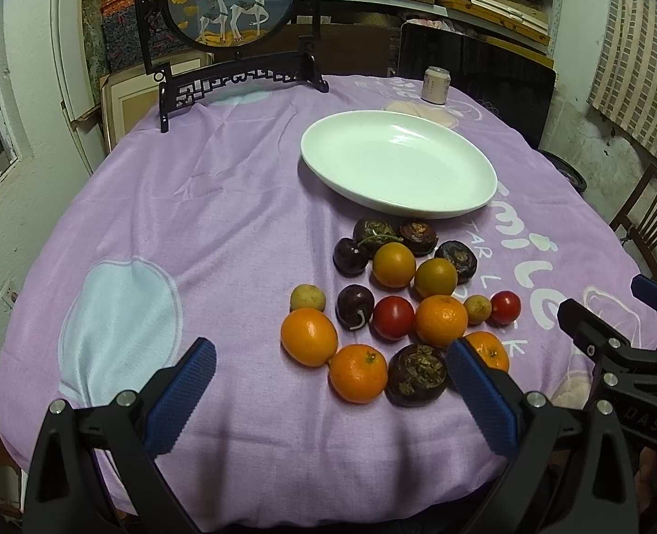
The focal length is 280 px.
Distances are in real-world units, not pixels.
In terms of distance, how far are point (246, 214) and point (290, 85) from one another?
508 millimetres

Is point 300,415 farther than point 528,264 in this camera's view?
No

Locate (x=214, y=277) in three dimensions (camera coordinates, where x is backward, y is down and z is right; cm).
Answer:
(-22.8, 1.0, -9.6)

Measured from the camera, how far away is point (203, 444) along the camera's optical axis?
14.1 cm

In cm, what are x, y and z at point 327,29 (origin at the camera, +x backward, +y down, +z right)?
(-93.2, -104.9, -0.5)

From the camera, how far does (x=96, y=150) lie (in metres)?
1.038

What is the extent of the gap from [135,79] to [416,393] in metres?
1.555

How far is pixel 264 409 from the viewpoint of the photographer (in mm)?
163

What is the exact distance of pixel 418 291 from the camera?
0.749 ft

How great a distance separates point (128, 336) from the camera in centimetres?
18.2

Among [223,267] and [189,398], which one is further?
[223,267]

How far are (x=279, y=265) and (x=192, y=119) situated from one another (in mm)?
436

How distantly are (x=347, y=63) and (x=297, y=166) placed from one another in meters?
1.078

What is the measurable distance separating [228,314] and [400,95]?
64.2 cm

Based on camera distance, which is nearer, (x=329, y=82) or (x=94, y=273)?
(x=94, y=273)

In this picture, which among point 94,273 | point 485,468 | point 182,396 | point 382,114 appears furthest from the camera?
point 382,114

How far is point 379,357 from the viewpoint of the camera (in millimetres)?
168

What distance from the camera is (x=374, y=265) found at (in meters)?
0.225

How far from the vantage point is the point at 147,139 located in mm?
426

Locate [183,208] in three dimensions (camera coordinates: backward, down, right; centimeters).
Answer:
(-28.7, -6.6, -16.4)

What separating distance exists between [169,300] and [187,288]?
1.9cm

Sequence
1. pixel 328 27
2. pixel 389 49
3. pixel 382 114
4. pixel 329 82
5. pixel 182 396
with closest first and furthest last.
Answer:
pixel 182 396 < pixel 382 114 < pixel 329 82 < pixel 328 27 < pixel 389 49

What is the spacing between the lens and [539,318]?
21.3 cm
